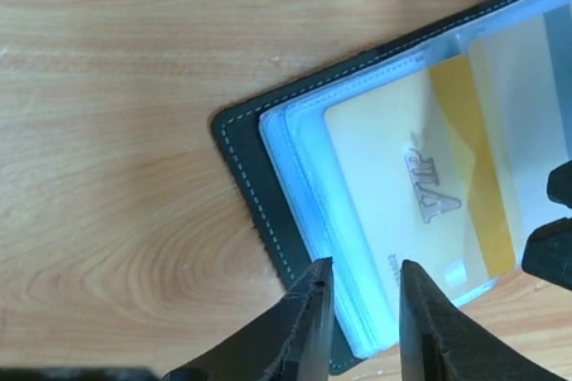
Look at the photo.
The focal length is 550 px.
How far left/right must the TCP travel to sit in line with the card holder at <455, 51>?
Answer: Best guess: 1.2 inches right.
What depth would a depth sensor at the camera report for the card holder at <455, 51>?
Answer: Around 7.3 inches.
